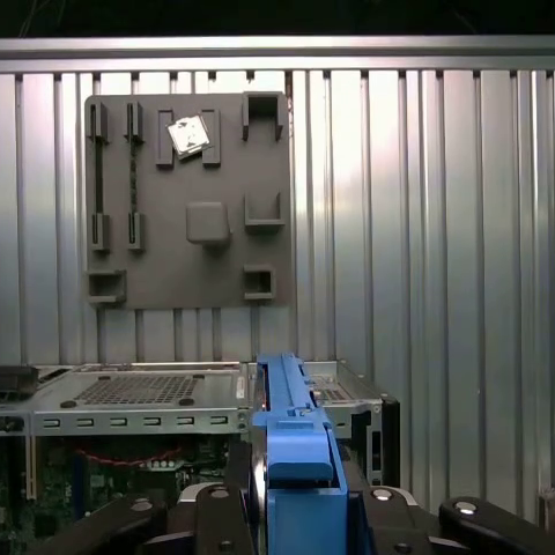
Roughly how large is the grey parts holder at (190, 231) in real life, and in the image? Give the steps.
True span ≈ 21.5 cm
Opposite edges: (185, 95), (191, 306)
Span in the image = √((191 − 185)² + (306 − 95)²) = 211 px
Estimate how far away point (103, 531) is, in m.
0.09
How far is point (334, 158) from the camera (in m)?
0.48
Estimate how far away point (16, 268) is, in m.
0.47
